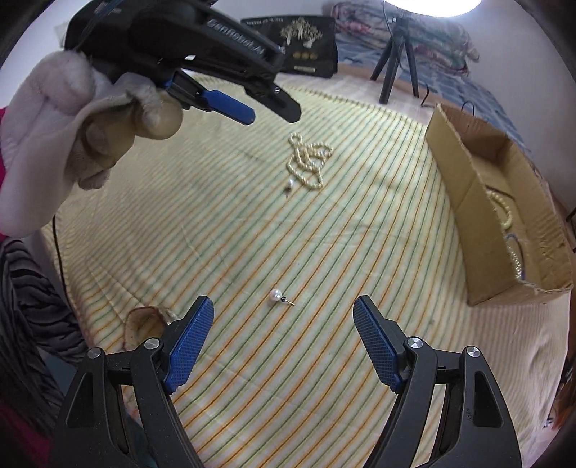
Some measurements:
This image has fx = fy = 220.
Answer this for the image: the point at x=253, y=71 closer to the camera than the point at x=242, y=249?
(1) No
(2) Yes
2
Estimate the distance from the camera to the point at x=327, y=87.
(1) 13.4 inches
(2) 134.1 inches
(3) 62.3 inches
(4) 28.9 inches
1
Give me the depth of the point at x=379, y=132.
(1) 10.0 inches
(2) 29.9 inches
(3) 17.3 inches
1
